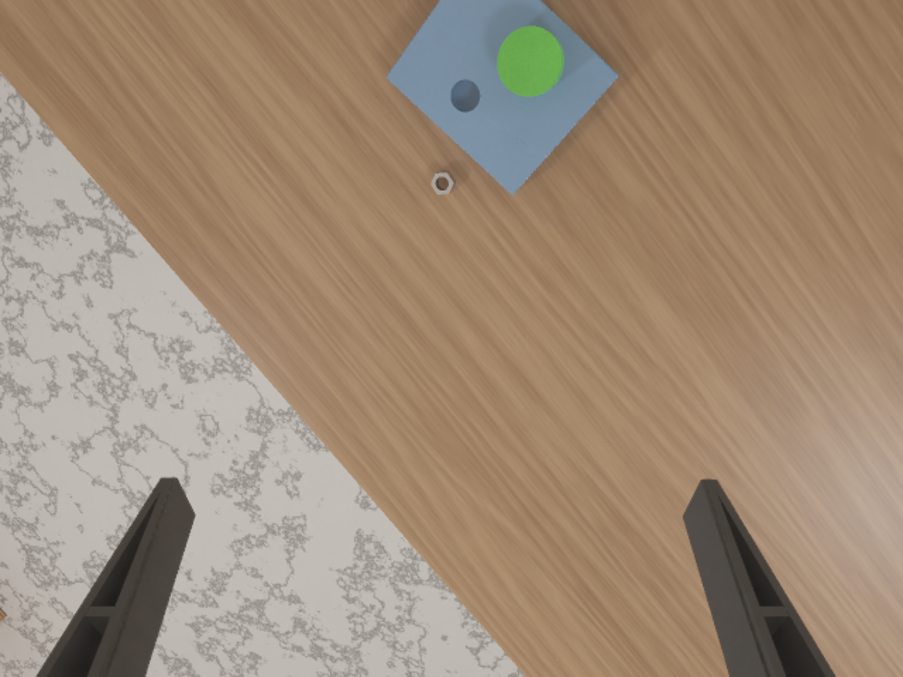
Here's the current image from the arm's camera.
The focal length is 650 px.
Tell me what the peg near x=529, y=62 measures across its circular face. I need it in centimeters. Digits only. 2.6
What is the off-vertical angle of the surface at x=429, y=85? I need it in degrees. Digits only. 90
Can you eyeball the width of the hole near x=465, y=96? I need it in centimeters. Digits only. 1.3
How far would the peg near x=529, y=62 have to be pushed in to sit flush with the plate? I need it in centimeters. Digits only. 1.1
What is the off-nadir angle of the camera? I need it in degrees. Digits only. 26
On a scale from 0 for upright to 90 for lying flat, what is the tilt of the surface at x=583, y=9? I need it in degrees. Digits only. 90
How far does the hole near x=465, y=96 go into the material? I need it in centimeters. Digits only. 0.7
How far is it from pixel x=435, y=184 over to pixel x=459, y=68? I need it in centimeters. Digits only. 5.1
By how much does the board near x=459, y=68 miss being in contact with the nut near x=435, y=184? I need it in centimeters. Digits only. 1.4
